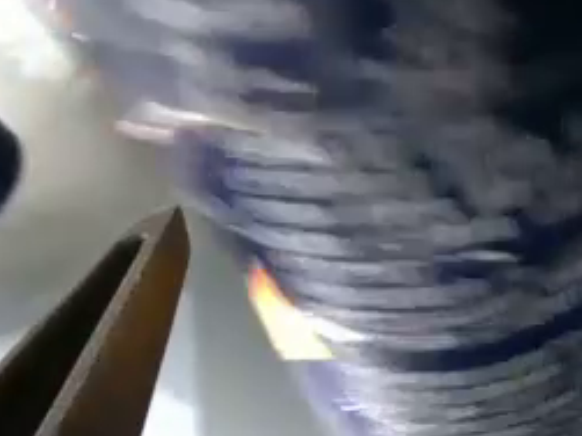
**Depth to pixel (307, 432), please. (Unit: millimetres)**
196 mm

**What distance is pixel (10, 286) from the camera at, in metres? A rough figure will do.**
0.27 m

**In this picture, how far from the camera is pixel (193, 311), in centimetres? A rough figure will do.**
24 cm

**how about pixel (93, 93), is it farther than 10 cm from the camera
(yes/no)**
yes

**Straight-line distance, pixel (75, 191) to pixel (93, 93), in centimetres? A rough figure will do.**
6 cm

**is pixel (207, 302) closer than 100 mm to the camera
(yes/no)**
no

